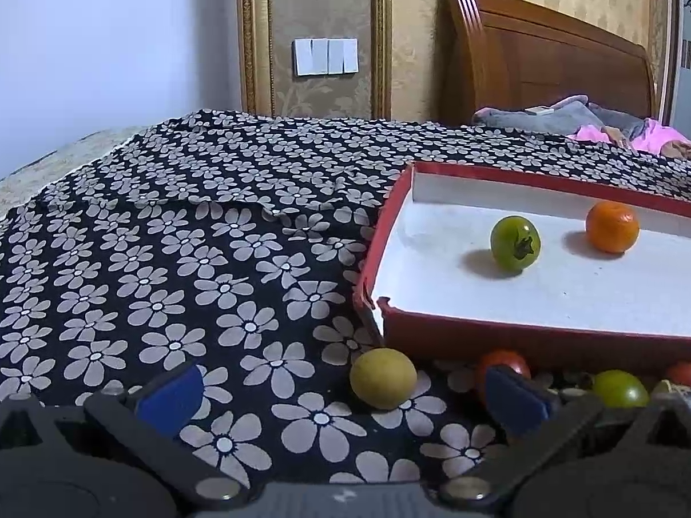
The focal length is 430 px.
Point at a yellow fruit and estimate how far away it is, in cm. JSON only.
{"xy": [383, 377], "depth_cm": 16.5}
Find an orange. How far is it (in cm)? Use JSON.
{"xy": [612, 227], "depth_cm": 26.5}
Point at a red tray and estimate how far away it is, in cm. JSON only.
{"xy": [586, 350], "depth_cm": 17.0}
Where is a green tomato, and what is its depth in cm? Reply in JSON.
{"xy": [516, 244], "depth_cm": 24.6}
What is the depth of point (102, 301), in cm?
23.6
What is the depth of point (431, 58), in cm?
115.2
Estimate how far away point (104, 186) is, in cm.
41.1
